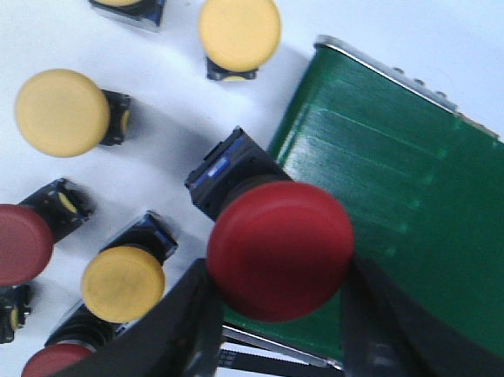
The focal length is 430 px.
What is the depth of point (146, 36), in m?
0.257
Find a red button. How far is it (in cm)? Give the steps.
Pixel: (281, 248)
Edge pixels: (217, 285), (346, 215)
Apparent size = √((346 − 217)² + (285 − 215)²) = 147 px
True size ≈ 3.8 cm
Distance = focal length × true size ÷ apparent size = 430 × 3.8 ÷ 147 = 11.1 cm
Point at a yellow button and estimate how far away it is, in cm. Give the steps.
Pixel: (63, 110)
Edge pixels: (62, 69), (62, 156)
Apparent size = 156 − 69 = 87 px
True size ≈ 3.7 cm
Distance = focal length × true size ÷ apparent size = 430 × 3.7 ÷ 87 = 18.3 cm
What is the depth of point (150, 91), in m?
0.262
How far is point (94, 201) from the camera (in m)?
0.267
